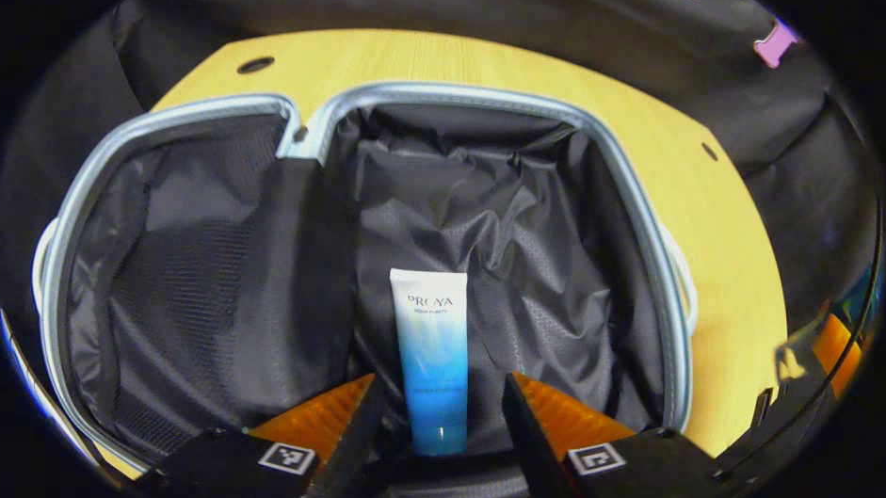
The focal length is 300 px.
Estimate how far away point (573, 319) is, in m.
0.203
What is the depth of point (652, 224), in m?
0.170
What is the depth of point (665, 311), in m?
0.155
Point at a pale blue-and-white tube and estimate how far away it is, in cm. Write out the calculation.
Position in the image: (441, 391)
Endpoints: (402, 362), (467, 361)
Apparent span = sqrt((467 - 402)**2 + (362 - 361)**2) = 65 px
Real span ~ 3.4 cm
Depth = focal length * real span / apparent span = 300 * 3.4 / 65 = 15.7 cm
